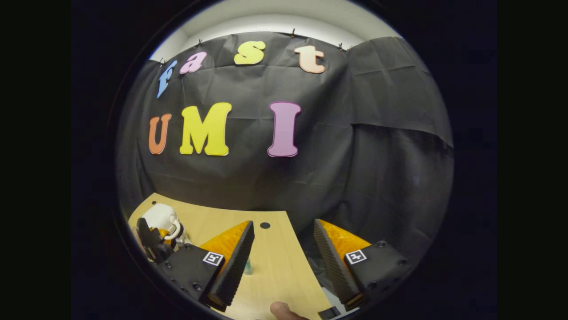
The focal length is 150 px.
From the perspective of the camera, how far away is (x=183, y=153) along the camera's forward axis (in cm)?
67.7

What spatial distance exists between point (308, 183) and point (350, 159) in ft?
1.122

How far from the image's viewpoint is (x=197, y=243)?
1.556ft

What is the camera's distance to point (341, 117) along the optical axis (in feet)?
2.619

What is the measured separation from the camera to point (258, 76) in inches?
25.07

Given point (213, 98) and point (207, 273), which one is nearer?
point (207, 273)

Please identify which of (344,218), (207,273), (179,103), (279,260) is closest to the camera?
(207,273)

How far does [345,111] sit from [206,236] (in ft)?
3.646

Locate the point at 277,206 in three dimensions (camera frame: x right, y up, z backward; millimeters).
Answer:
(-21, -220, -857)

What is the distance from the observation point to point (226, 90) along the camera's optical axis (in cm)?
63.0

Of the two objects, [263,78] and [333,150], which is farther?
[333,150]

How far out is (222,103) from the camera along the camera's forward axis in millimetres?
638

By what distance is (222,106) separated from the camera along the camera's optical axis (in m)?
0.642

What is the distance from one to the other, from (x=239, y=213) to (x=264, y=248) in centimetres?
32.8

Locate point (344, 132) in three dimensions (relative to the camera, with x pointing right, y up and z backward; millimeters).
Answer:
(403, 296, -826)

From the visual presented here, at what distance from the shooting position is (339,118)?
0.797 metres

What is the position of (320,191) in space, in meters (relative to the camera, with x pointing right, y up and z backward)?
(0.252, -0.129, -0.889)

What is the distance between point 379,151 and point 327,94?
0.487 meters

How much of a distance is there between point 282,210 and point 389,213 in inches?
25.54

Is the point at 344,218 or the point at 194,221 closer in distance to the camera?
the point at 194,221

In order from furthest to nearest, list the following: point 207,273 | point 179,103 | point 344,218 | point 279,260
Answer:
point 344,218 > point 179,103 > point 279,260 > point 207,273

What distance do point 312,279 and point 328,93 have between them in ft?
3.475

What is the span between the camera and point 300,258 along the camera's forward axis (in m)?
0.505
